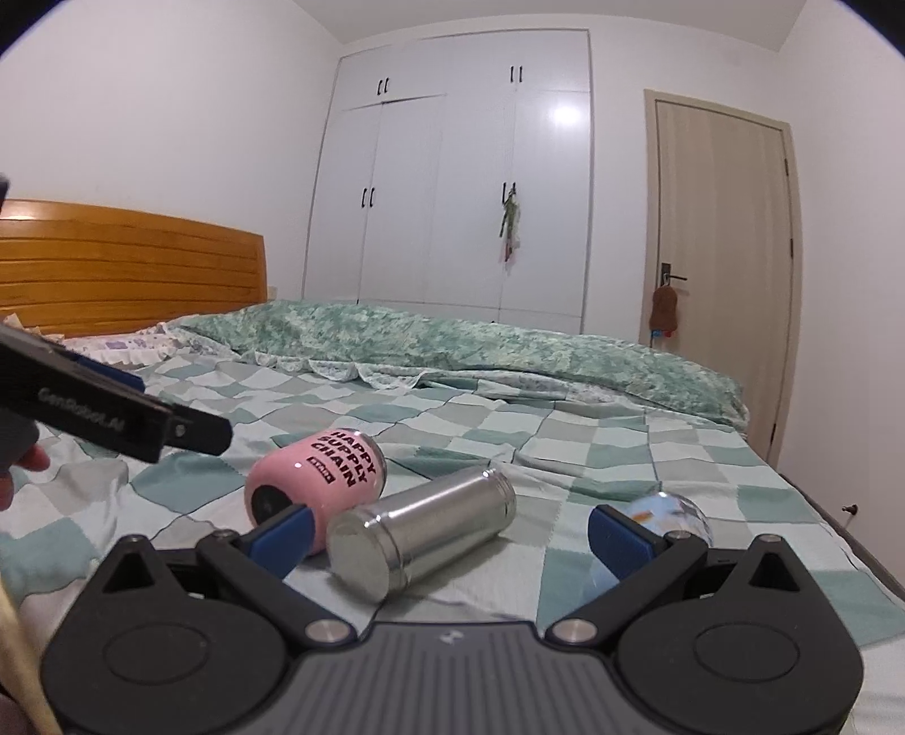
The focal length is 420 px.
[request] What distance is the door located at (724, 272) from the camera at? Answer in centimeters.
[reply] approximately 178.8 cm
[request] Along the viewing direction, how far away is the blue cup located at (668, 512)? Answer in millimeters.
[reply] approximately 228 mm
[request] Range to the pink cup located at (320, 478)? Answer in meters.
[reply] approximately 0.284 m
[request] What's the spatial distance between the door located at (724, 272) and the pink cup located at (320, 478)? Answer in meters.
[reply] approximately 2.259 m
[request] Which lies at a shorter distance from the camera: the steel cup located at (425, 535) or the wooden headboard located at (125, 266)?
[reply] the steel cup
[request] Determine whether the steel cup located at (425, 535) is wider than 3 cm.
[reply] yep
